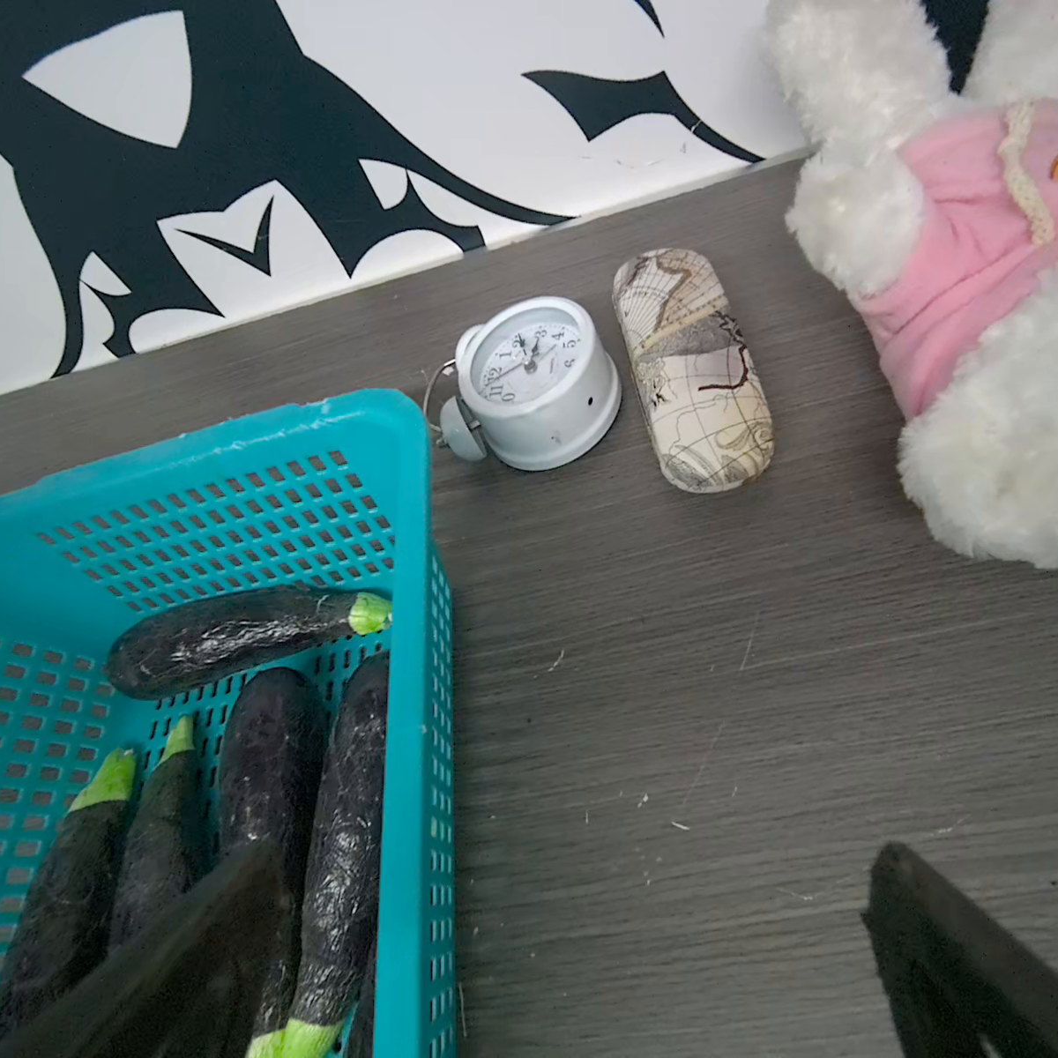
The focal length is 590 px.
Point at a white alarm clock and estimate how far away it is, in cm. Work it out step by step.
Location: (534, 406)
Opposite edges: (487, 323), (561, 464)
Apparent size = √((561 - 487)² + (464 - 323)²) = 159 px
Physical size ≈ 9.0 cm
Distance = focal length · physical size / apparent size = 590 · 9.0 / 159 = 33.4 cm
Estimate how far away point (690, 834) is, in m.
0.243
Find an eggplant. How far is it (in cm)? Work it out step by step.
Location: (199, 641)
Opposite edges: (107, 671), (363, 592)
Apparent size = √((363 - 107)² + (671 - 592)²) = 268 px
Physical size ≈ 14.0 cm
Distance = focal length · physical size / apparent size = 590 · 14.0 / 268 = 30.8 cm
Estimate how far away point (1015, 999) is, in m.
0.070
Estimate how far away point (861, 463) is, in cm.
29.8
